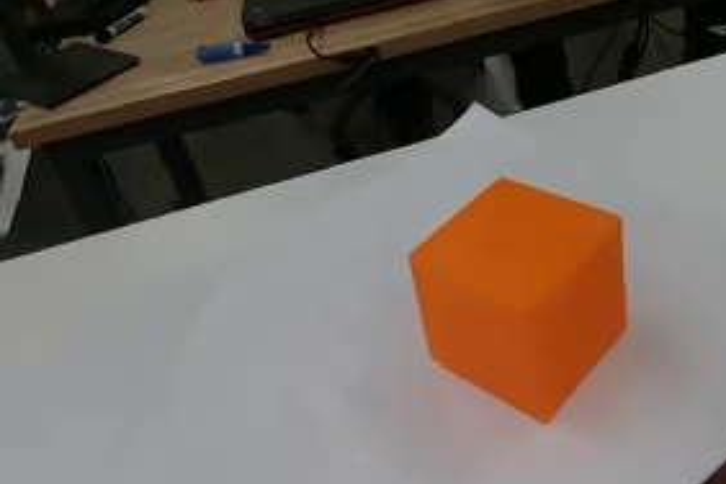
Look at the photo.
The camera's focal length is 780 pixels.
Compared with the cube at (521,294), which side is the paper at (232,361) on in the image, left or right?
left

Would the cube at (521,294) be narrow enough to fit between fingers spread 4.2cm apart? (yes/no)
No

